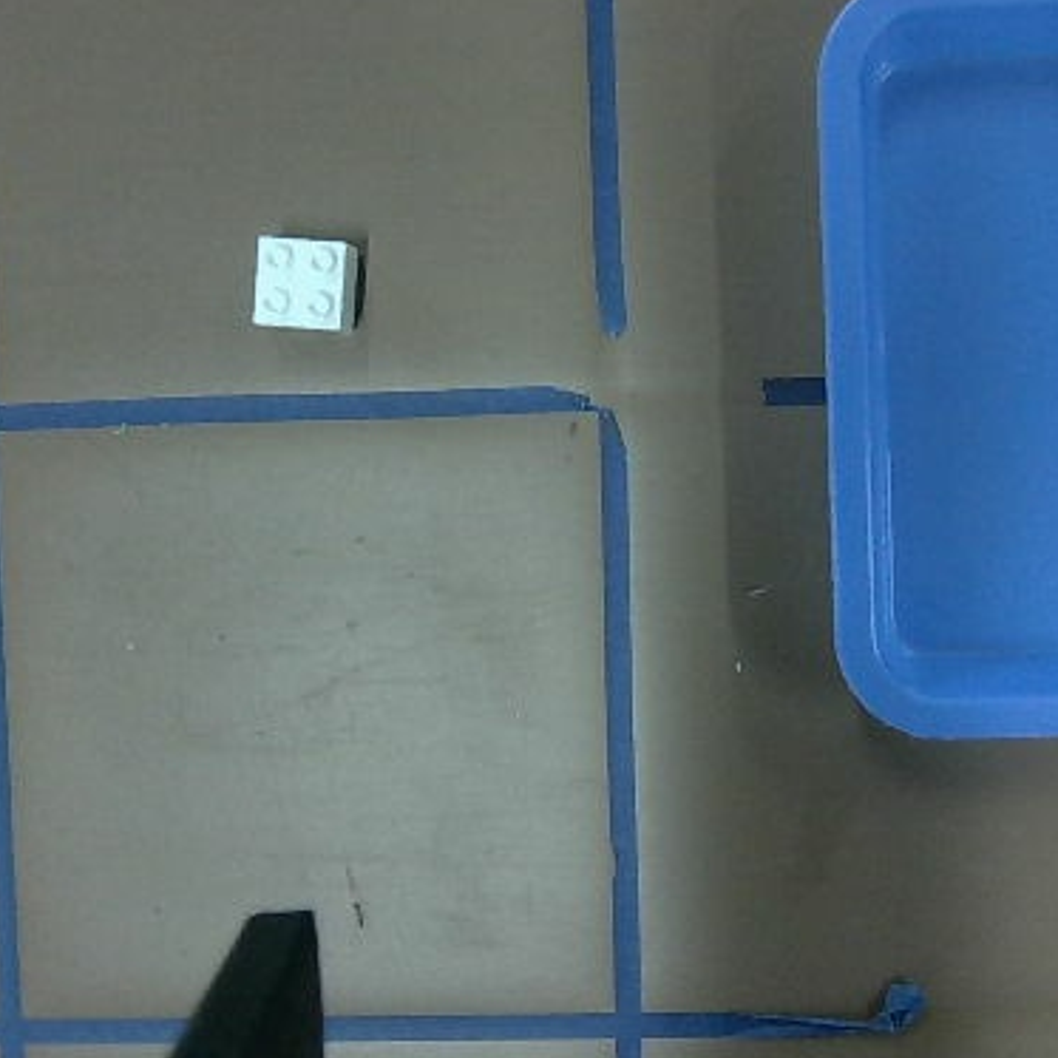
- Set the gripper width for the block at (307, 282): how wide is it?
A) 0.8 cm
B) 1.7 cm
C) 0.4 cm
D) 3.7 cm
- D) 3.7 cm
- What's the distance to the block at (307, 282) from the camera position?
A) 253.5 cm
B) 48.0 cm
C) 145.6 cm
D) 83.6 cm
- B) 48.0 cm
